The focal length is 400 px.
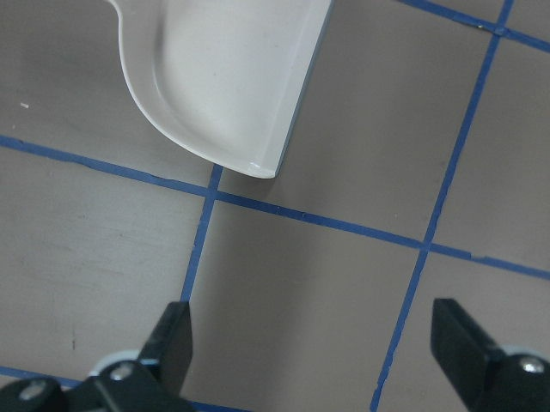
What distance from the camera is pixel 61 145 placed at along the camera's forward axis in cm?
39.0

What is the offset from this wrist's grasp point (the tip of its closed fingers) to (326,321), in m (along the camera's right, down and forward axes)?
(0.038, 0.090, 0.284)

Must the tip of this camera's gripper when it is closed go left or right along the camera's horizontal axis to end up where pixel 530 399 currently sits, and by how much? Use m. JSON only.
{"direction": "right", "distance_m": 0.036}

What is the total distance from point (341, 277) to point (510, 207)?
0.662ft

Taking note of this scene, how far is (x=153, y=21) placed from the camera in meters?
0.377

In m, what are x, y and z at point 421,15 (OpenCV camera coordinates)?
(0.140, -0.190, 0.400)

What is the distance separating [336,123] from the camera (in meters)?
0.410

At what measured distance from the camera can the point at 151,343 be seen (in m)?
0.111

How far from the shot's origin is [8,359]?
0.418m

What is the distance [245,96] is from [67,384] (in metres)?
0.355

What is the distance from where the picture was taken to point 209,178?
40.8 cm

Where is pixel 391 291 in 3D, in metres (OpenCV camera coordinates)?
(0.121, 0.096, 0.444)

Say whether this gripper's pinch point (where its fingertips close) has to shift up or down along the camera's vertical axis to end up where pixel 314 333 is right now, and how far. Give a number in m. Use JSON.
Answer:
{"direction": "down", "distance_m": 0.104}

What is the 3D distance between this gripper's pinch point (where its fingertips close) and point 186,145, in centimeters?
23.7

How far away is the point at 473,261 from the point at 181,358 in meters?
0.403

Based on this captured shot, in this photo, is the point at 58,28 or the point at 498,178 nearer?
the point at 58,28

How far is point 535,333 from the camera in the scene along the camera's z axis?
1.541 ft

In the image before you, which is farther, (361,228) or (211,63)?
(361,228)

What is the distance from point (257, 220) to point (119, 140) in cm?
15.8

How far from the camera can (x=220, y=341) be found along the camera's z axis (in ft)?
1.431

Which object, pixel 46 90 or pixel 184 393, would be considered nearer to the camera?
pixel 46 90

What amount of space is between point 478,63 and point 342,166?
175 millimetres

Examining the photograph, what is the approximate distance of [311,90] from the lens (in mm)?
402

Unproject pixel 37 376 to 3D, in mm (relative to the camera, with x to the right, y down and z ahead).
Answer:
(-260, 183, 424)

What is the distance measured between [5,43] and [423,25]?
0.402m
